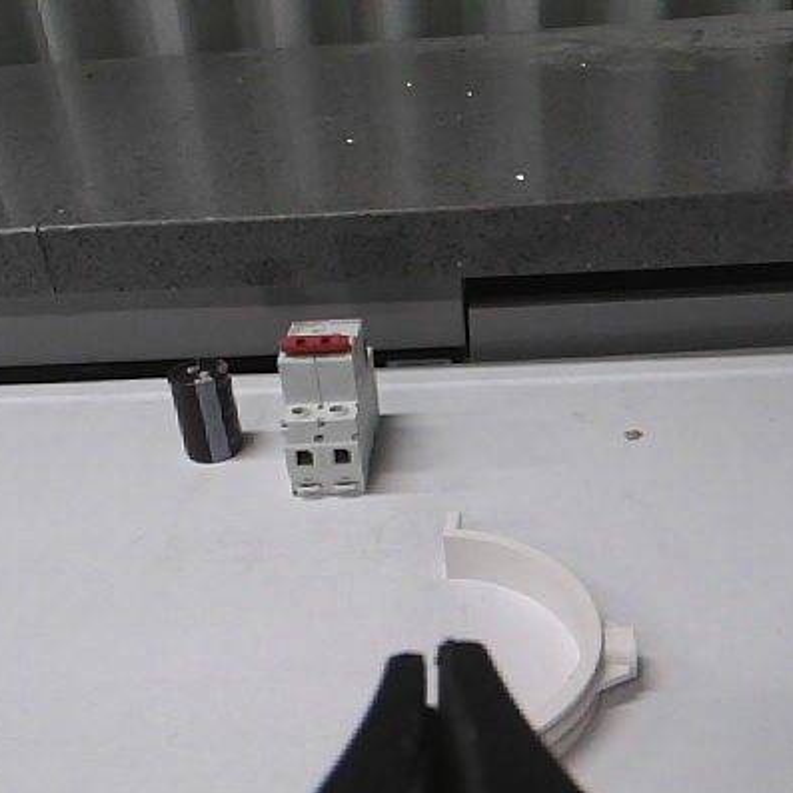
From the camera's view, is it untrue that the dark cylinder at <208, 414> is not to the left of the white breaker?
yes
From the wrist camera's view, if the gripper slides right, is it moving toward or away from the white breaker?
away from
